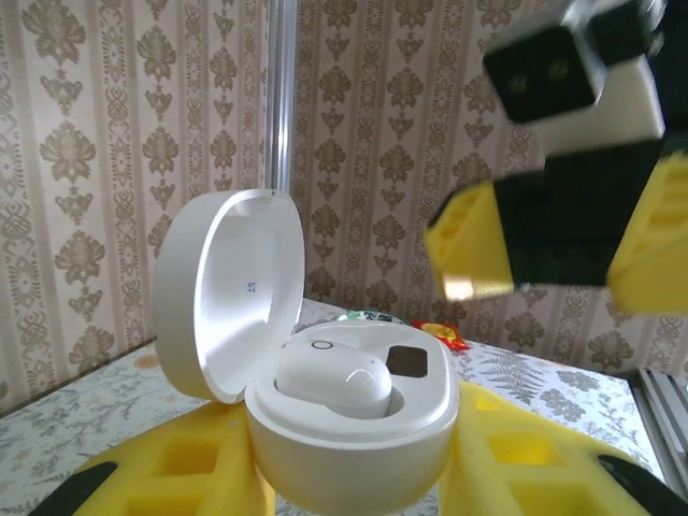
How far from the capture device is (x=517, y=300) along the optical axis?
0.77 meters

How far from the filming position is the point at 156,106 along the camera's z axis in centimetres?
61.2

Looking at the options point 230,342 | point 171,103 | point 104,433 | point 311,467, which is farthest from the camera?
point 171,103

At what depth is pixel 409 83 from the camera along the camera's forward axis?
2.482 ft

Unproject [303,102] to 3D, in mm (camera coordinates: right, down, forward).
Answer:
(-89, -317, 848)

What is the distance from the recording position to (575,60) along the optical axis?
0.552 ft

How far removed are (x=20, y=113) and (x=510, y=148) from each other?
688 mm

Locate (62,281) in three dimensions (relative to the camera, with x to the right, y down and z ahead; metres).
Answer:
(-0.365, 0.029, 0.532)

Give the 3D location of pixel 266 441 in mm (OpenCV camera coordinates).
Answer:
(-13, 29, 66)

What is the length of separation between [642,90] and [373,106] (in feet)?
2.17

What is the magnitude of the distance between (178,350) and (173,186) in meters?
0.67

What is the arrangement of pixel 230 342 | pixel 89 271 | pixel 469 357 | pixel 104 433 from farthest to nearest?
1. pixel 469 357
2. pixel 89 271
3. pixel 104 433
4. pixel 230 342

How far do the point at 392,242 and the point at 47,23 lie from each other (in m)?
0.61

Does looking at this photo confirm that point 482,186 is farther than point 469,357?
No

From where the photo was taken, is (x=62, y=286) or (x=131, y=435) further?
(x=62, y=286)

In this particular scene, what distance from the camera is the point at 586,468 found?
5.8 centimetres

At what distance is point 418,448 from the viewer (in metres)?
0.06

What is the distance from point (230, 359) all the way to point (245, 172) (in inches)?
31.21

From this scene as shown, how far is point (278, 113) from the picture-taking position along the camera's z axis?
33.24 inches

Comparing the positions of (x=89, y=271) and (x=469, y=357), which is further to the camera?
(x=469, y=357)

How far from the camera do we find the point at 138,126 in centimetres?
59.0

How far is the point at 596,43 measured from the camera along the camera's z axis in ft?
0.55

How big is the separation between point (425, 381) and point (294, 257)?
0.168ft
